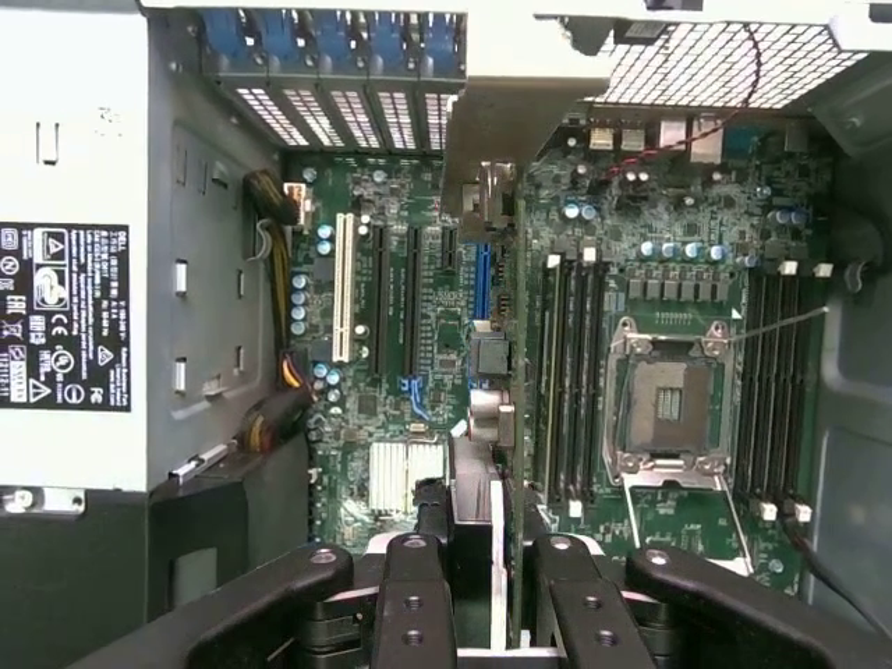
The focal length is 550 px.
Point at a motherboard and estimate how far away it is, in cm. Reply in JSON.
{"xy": [673, 265], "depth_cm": 32.7}
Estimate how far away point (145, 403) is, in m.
0.190
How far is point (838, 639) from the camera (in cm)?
7.8
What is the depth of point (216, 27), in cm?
20.3
